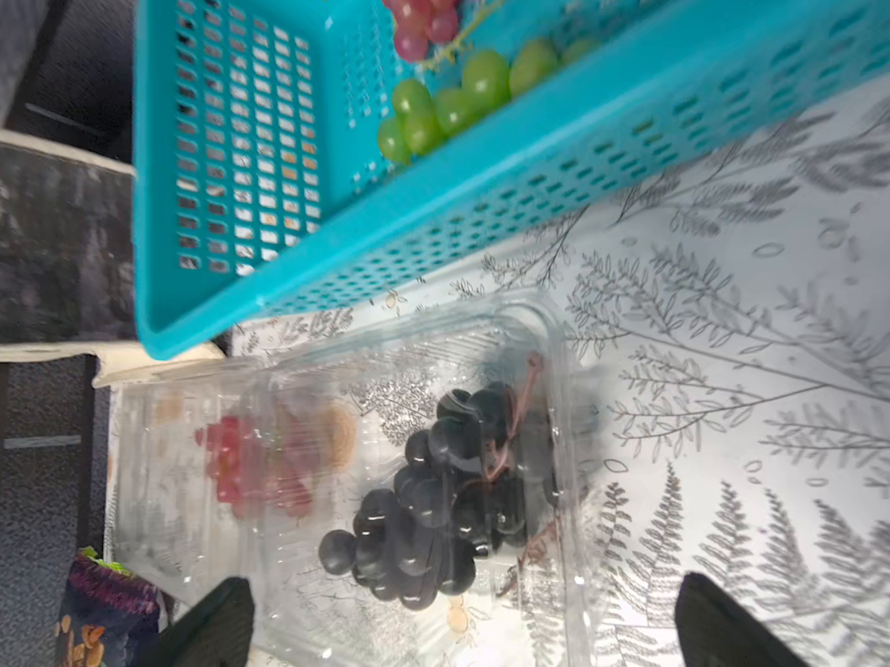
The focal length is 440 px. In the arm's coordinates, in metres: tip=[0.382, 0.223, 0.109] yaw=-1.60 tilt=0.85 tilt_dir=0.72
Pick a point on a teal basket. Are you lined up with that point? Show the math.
Teal basket: at (280, 221)
Where the gripper would land if lowered vertically: (618, 513)
Offset right in the picture ≈ -0.183 m
Offset up in the picture ≈ 0.143 m
Picture right, in the arm's axes = (cos(yaw), sin(yaw)) = (cos(-1.60), sin(-1.60)) = (-0.029, -1.000)
Picture up, in the arm's axes = (-sin(yaw), cos(yaw)) = (1.000, -0.029)
Move = offset right × picture right + offset up × picture up = -0.183 × (-0.029, -1.000) + 0.143 × (1.000, -0.029) = (0.148, 0.179) m
Target = tip + move = (0.382, 0.223) + (0.148, 0.179) = (0.530, 0.402) m
Length of the move = √(0.148² + 0.179²) = 0.232 m
Lined up (within 0.02 m)? 0.232 ≥ 0.02, so no
